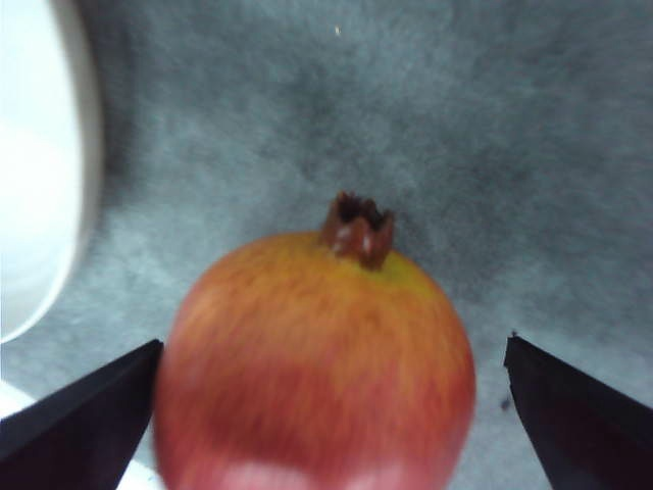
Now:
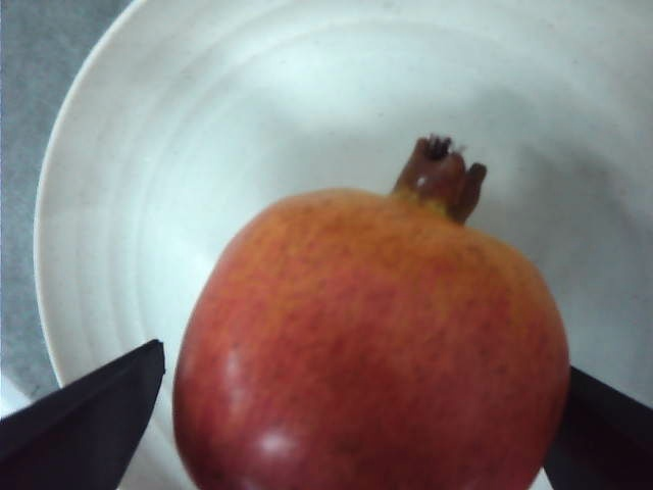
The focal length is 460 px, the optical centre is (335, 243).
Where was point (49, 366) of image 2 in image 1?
out of view
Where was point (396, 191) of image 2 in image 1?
moved
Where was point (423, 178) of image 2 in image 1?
moved
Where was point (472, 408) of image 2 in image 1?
moved
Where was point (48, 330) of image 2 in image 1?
out of view
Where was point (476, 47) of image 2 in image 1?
out of view
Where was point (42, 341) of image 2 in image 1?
out of view
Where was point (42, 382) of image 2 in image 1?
out of view
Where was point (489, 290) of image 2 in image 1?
moved
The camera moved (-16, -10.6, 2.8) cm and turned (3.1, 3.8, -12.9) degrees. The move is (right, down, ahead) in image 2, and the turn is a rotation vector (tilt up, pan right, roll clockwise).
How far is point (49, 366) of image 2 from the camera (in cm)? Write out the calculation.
In image 1: out of view, so can't triangulate
Depth: about 19.6 cm
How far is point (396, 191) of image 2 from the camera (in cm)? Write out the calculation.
In image 1: it moved, so can't triangulate
Depth: about 9.3 cm
